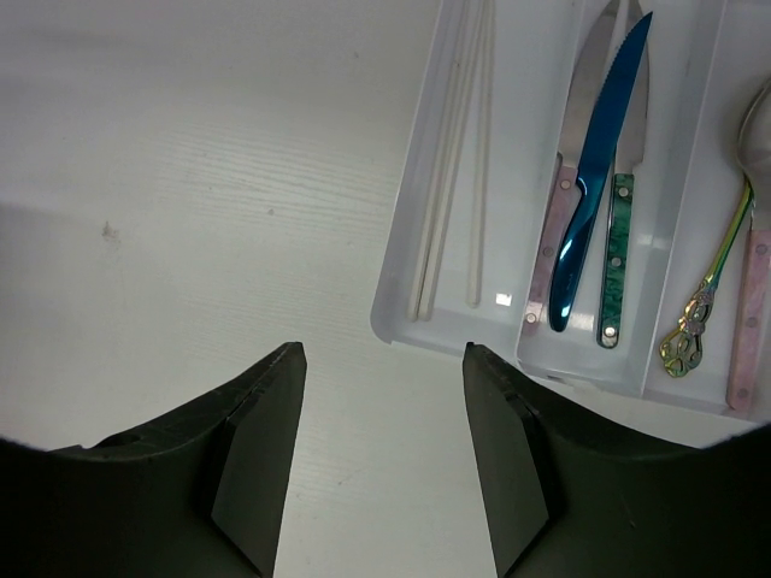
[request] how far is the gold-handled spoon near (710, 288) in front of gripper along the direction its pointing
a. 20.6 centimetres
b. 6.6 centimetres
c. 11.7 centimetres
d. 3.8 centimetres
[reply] c
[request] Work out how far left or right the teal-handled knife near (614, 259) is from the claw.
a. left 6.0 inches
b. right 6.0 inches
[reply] b
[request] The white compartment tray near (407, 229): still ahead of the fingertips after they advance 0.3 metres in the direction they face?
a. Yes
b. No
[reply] b
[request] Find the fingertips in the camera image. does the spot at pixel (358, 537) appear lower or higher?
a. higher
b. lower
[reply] b
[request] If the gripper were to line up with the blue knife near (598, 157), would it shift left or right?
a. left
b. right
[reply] b
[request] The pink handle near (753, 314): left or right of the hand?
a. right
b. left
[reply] a
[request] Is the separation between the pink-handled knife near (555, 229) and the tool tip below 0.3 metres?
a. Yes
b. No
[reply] a
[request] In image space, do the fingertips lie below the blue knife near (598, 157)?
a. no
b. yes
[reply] b
